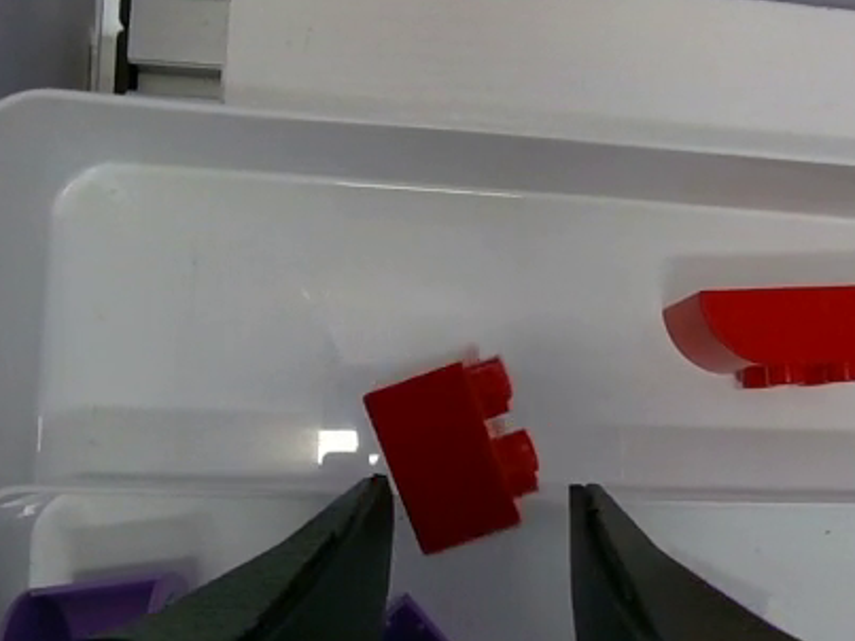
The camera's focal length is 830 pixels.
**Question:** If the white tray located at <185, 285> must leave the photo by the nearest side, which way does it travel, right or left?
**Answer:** Left.

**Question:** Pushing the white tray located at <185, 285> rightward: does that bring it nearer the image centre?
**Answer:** Yes.

